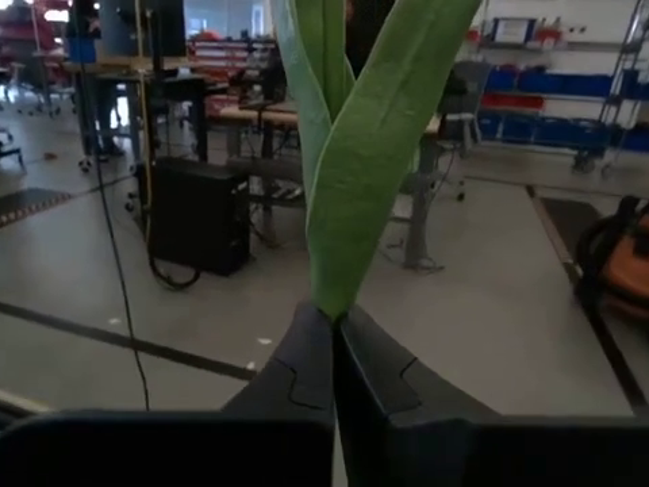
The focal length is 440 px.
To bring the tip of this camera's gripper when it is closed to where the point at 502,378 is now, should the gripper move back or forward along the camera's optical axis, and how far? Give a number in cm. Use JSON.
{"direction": "forward", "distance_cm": 178.0}

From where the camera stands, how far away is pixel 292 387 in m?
0.06

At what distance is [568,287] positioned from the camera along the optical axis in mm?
2667

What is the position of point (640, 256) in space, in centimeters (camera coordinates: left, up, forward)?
(-150.3, -6.2, 220.9)

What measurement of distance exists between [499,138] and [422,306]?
355.7 centimetres

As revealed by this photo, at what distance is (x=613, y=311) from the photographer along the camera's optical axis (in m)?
2.45

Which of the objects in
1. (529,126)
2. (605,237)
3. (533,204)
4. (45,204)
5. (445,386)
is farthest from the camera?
(529,126)

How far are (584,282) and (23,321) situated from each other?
287.3 cm

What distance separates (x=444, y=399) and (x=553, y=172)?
5.47m

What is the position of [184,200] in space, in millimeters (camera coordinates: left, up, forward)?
(742, 224, 2274)

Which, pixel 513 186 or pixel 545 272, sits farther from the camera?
pixel 513 186

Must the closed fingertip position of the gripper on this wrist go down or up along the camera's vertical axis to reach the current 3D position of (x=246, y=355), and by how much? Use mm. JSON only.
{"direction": "down", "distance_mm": 453}

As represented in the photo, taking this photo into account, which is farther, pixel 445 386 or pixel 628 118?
pixel 628 118

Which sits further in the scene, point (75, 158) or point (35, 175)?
point (75, 158)

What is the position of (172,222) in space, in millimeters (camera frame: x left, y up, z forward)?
(834, 114, 2346)

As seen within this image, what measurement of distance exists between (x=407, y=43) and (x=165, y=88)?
2.91 metres

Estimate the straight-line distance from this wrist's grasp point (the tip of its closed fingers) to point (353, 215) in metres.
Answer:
0.03

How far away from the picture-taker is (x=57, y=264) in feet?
7.94

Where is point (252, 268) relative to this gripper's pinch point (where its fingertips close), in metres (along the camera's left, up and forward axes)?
(0.425, -0.126, 2.414)

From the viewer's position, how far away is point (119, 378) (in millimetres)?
1650

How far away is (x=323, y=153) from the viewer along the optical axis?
0.09m

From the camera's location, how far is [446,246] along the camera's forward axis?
120.65 inches

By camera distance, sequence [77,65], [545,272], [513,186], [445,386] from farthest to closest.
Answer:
1. [513,186]
2. [77,65]
3. [545,272]
4. [445,386]

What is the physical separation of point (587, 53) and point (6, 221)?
5.52 m

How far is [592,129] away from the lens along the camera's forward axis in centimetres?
485.9

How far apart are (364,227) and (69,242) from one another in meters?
3.06

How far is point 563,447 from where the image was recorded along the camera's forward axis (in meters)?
0.04
